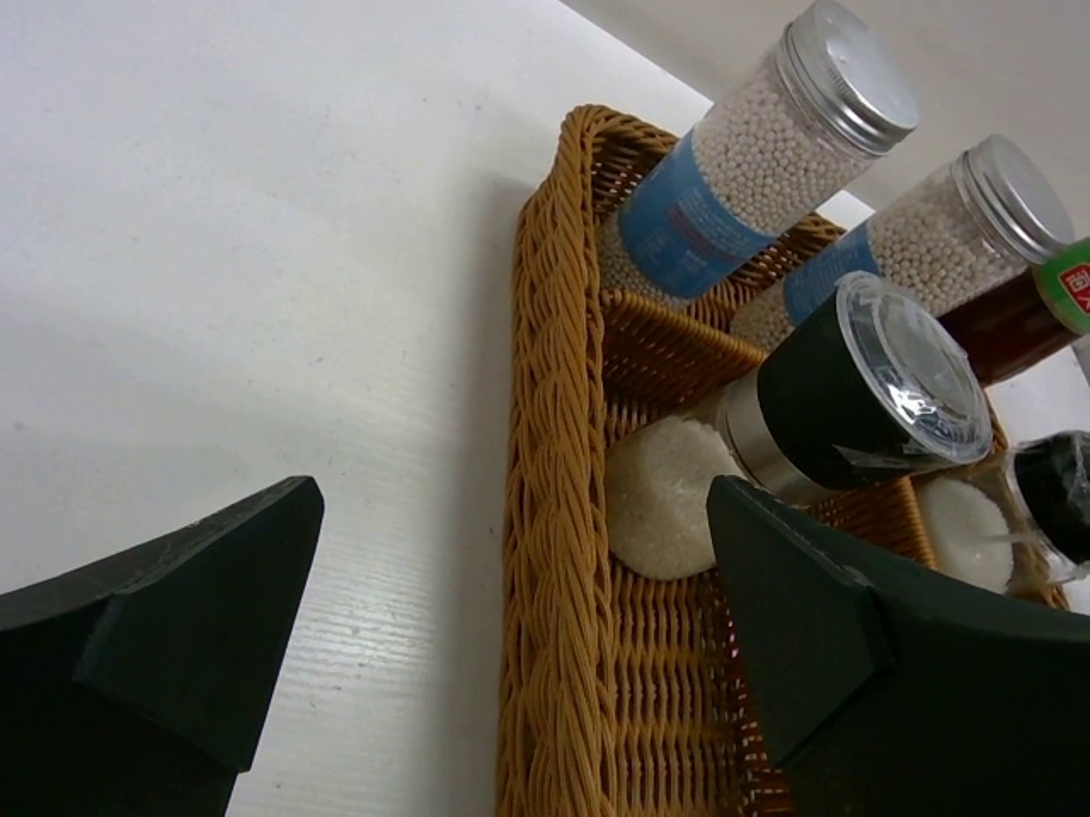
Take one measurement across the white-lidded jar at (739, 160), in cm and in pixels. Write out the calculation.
Physical size ≈ 5.5 cm
Edges: (700, 121), (797, 218)
Apparent size = √((797 − 700)² + (218 − 121)²) = 137 px
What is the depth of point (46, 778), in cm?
7.1
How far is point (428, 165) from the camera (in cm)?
33.1
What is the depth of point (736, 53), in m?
0.54
